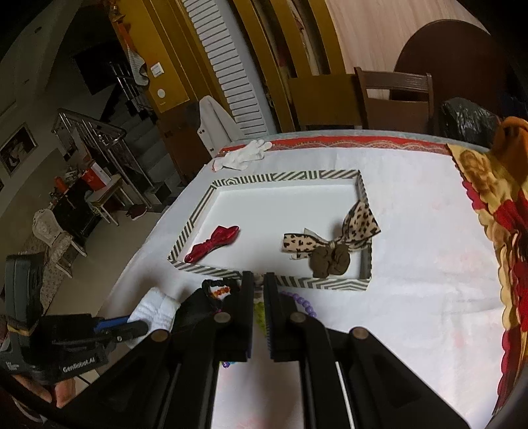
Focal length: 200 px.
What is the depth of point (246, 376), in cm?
20.5
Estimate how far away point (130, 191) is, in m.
2.269
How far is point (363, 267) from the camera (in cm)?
25.0
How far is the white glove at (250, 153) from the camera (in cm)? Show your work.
Actual size ≈ 19.4 cm
Edges: (213, 171), (271, 144)
Apparent size = √((271 - 213)² + (171 - 144)²) = 64 px
Distance from the camera = focal length · actual size / apparent size = 200 · 19.4 / 64 = 60.6 cm
